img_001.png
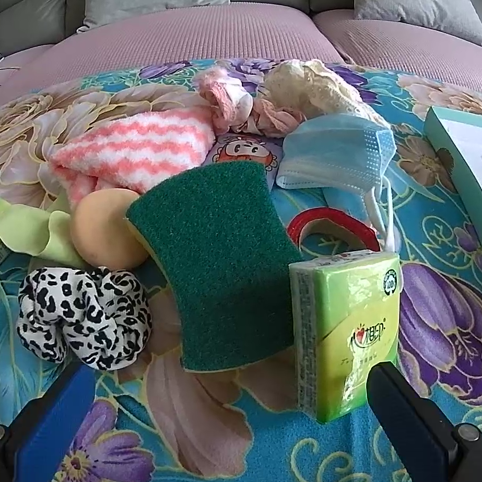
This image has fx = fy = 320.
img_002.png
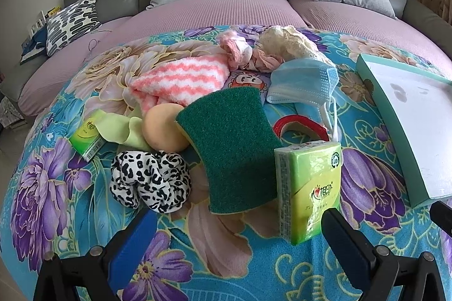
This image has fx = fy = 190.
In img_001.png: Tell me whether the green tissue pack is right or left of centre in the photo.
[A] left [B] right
B
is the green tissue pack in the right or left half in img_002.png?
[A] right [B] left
A
